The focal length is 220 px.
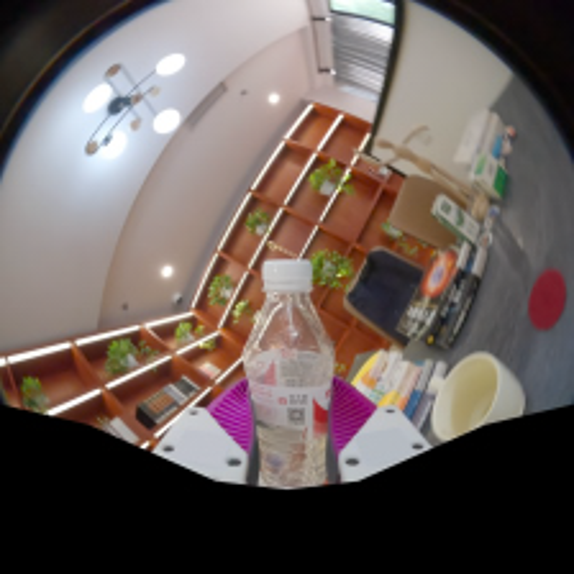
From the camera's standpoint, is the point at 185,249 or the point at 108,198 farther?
the point at 185,249

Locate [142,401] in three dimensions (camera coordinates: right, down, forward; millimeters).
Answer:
(-1093, 861, 1237)

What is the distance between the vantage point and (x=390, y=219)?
981 millimetres

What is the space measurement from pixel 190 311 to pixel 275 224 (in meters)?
1.470

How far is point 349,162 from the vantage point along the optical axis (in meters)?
2.297

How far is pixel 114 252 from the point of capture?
1308 mm

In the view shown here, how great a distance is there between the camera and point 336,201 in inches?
93.23

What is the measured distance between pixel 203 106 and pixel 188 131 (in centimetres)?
25.4

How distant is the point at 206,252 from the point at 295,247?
1.055 meters

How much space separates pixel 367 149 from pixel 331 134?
4.952 ft

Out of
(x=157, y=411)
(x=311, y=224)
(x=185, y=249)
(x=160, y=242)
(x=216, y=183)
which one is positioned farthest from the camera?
(x=311, y=224)

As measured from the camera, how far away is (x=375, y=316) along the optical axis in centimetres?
96.3

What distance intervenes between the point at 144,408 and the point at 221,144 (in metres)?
2.241

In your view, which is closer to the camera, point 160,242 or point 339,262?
point 160,242

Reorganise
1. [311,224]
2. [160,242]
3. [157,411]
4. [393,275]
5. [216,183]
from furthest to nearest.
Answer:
[311,224] > [216,183] > [160,242] > [157,411] > [393,275]

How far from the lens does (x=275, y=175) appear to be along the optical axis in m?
2.482

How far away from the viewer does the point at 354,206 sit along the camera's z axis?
7.658 feet

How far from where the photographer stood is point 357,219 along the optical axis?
2334 millimetres

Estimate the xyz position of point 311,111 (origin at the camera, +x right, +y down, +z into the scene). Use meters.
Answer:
(0.312, -2.333, 2.293)

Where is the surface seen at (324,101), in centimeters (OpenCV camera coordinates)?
(47.2, -241.2, 212.6)

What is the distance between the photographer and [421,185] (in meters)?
0.929

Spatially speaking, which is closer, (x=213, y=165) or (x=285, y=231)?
(x=213, y=165)

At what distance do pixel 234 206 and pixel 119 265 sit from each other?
1.518 meters
